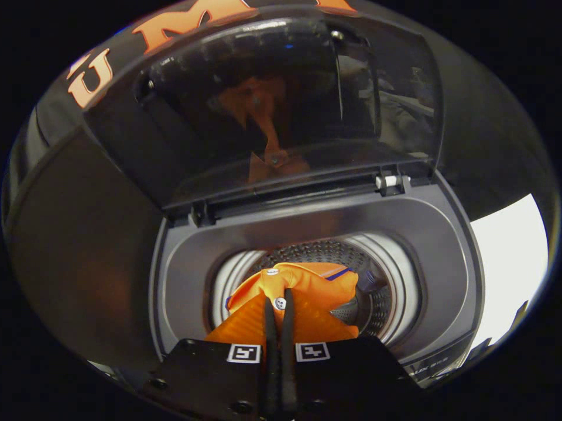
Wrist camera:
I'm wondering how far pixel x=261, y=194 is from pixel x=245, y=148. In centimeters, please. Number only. 6.6
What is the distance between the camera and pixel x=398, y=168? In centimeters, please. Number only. 20.3
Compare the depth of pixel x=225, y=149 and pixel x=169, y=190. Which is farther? pixel x=169, y=190
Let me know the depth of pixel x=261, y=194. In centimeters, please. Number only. 22.9
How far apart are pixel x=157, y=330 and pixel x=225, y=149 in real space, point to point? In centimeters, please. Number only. 28.4
